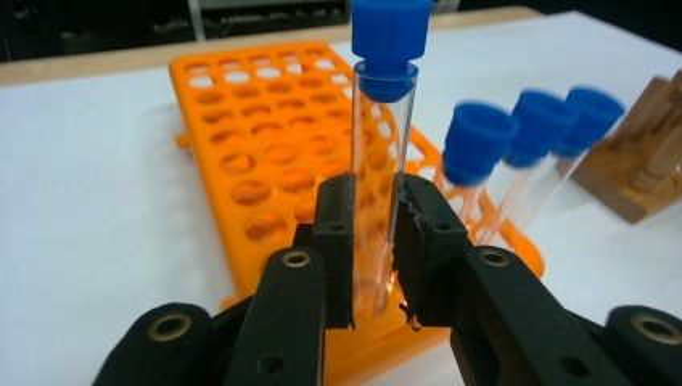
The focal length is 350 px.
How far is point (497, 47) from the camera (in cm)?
44.4
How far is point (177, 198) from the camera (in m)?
0.221
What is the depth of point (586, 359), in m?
0.048
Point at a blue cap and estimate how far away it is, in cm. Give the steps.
Position in the image: (484, 129)
Edges: (446, 136), (502, 153)
Apparent span = √((502 − 446)² + (153 − 136)²) = 59 px
Actual span ≈ 1.4 cm
Depth = focal length × actual span ÷ apparent span = 350 × 1.4 ÷ 59 = 8.3 cm
